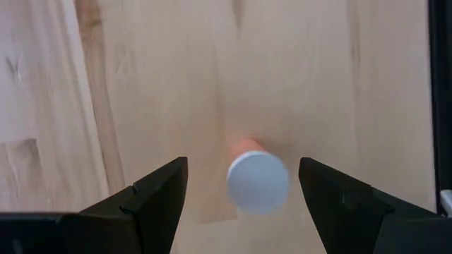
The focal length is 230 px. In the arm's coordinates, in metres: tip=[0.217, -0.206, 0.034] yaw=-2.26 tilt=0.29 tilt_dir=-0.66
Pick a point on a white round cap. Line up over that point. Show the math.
White round cap: at (258, 181)
Spot straight below the gripper: (248, 168)
Offset right in the picture ≈ 0.003 m
Offset up in the picture ≈ -0.002 m
Picture right, in the arm's axes = (cos(yaw), sin(yaw)) = (cos(-2.26), sin(-2.26)) = (-0.636, -0.772)
Picture up, in the arm's axes = (-sin(yaw), cos(yaw)) = (0.772, -0.636)
Move = offset right × picture right + offset up × picture up = 0.003 × (-0.636, -0.772) + (-0.002) × (0.772, -0.636) = (-0.003, -0.001) m
Goal = tip + move = (0.217, -0.206) + (-0.003, -0.001) = (0.214, -0.207) m
Length of the move = √((-0.003)² + (-0.001)²) = 0.003 m
Lined up to begin with (within 0.02 m)? 0.003 < 0.02, so yes
